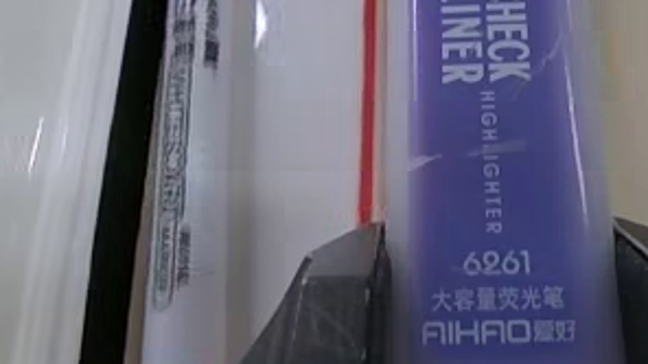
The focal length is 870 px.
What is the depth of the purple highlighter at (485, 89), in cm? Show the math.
True size ≈ 2.4 cm
Edge pixels: (389, 93), (593, 86)
Size in the image = √((593 − 389)² + (93 − 86)²) = 204 px
Depth = focal length × true size ÷ size in the image = 870 × 2.4 ÷ 204 = 10.2 cm
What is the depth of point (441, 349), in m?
0.087
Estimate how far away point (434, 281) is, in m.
0.090
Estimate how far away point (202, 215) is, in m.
0.160
